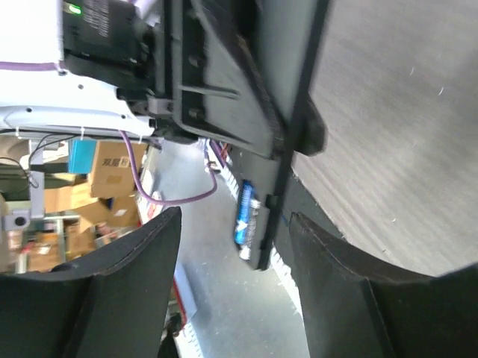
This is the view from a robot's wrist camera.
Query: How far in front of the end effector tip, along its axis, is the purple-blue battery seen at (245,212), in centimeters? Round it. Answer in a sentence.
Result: Ignoring sideways offset, the purple-blue battery seen at (245,212) is ahead of the fingertips along the approach axis by 1 cm.
